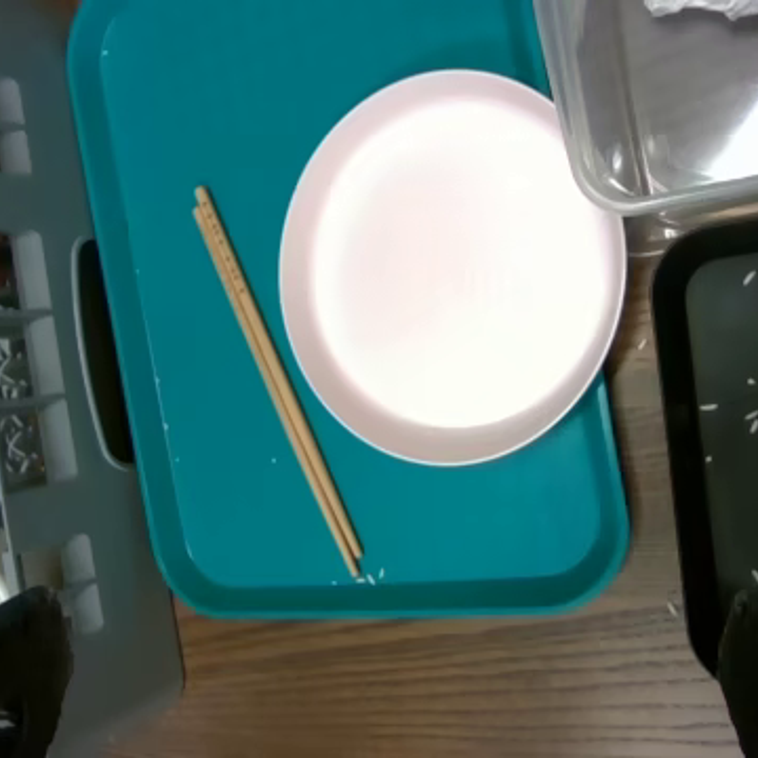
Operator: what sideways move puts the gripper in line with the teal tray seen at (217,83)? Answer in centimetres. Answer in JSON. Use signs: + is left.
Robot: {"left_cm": 11}
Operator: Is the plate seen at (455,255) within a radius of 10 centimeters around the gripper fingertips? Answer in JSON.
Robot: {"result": false}
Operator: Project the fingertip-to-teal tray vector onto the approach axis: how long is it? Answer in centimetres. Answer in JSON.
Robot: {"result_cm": 37}
